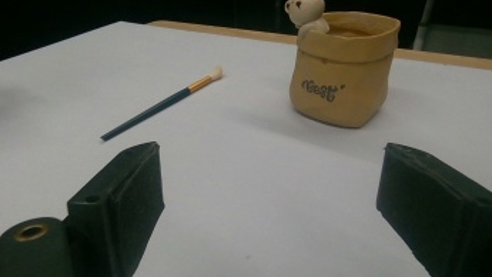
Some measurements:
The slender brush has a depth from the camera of 0.36 meters.
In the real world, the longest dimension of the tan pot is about 0.10 meters.
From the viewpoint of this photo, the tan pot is 0.24 meters away.
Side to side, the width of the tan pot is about 0.07 meters.
